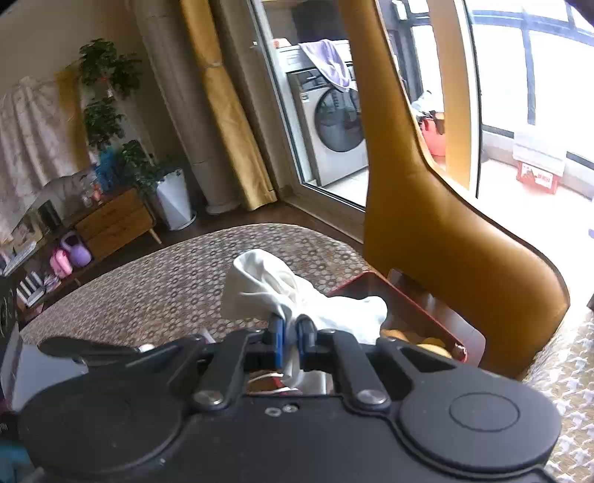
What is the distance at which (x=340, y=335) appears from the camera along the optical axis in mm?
102

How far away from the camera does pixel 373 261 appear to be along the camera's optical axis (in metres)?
0.806

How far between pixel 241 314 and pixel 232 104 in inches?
59.30

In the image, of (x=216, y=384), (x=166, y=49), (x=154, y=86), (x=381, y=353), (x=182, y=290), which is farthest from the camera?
(x=154, y=86)

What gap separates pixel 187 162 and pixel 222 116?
0.484 m

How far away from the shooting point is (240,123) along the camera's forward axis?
4.635ft

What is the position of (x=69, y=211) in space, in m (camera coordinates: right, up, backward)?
(-1.623, 0.308, -1.528)

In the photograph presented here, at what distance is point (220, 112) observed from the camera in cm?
134.0

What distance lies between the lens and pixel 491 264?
442 millimetres

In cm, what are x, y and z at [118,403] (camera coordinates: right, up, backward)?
(-4.2, -3.7, -5.1)

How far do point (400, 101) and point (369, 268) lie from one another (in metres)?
0.394

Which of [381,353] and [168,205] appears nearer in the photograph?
[381,353]

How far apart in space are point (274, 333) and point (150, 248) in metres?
1.829

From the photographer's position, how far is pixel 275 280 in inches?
5.72

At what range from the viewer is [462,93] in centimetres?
52.9

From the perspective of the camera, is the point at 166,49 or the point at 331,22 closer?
the point at 166,49

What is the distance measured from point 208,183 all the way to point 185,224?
1.111 ft

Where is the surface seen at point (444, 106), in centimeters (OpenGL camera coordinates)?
(42.2, 40.6, -59.9)

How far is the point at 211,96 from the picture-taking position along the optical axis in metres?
1.281

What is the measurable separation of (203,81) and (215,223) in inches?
35.29

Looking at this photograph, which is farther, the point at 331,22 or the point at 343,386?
the point at 331,22

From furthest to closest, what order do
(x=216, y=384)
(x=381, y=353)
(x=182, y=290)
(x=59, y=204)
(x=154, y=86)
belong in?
(x=59, y=204), (x=154, y=86), (x=182, y=290), (x=381, y=353), (x=216, y=384)

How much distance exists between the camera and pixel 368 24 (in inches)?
16.76
